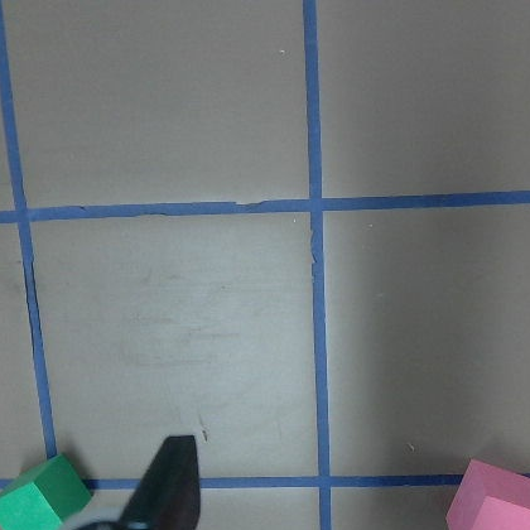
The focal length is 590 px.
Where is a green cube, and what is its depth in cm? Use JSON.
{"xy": [48, 492], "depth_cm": 47.6}
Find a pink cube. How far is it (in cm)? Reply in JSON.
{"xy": [502, 524], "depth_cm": 44.5}
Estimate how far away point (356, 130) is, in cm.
45.4
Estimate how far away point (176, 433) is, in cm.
50.9
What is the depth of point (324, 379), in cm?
49.4
